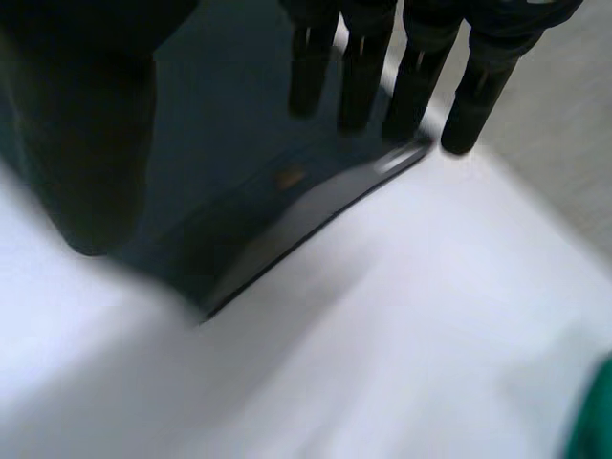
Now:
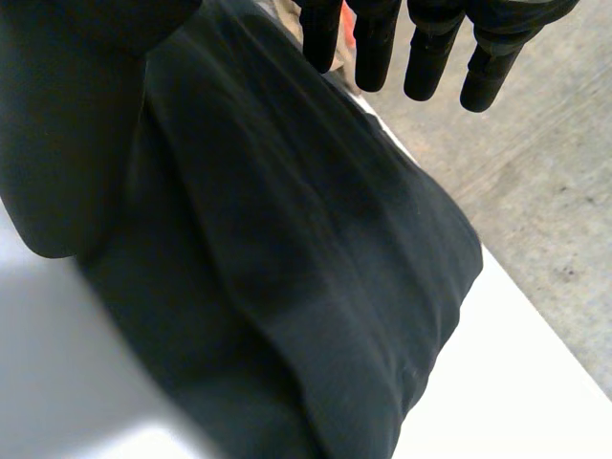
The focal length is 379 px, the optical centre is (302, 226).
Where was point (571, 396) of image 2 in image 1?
[453, 233]
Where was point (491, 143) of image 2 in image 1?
out of view
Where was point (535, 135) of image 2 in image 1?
out of view
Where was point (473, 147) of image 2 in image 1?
out of view
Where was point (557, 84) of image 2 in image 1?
out of view
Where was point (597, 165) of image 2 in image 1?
out of view
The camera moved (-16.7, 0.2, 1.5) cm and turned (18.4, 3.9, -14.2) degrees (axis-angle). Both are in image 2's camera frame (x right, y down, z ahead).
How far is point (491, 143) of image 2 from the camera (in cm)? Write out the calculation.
Same point in image 1: out of view, so can't triangulate
Depth by eye ≈ 67.0 cm
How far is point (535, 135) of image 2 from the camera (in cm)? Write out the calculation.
Same point in image 1: out of view, so can't triangulate
Depth by eye ≈ 62.9 cm
